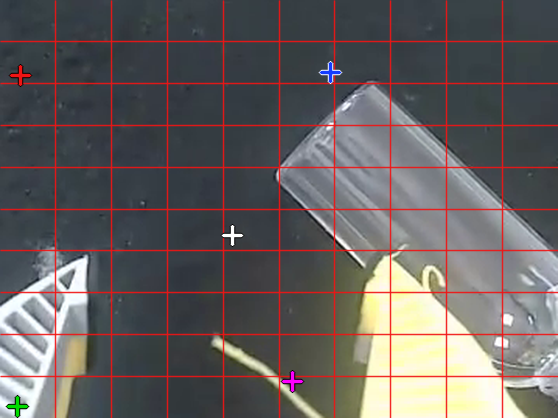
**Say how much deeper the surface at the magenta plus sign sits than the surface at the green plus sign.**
~10.7 centimeters

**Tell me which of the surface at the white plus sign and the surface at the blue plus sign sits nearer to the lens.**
The surface at the white plus sign

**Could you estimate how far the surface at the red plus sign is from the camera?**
~20.6 centimeters

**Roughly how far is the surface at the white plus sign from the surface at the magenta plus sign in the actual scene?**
~4.5 centimeters

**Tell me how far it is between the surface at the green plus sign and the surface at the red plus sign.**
~13.8 centimeters

